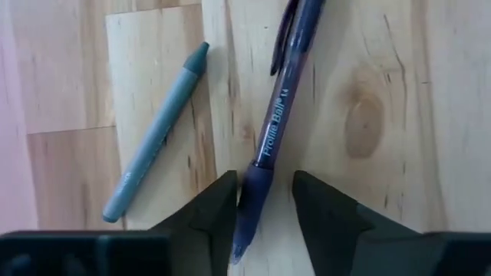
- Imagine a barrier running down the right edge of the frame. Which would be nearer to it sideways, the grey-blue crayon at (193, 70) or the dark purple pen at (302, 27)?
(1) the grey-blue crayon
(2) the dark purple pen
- (2)
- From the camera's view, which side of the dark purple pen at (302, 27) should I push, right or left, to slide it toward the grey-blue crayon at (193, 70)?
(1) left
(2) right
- (2)
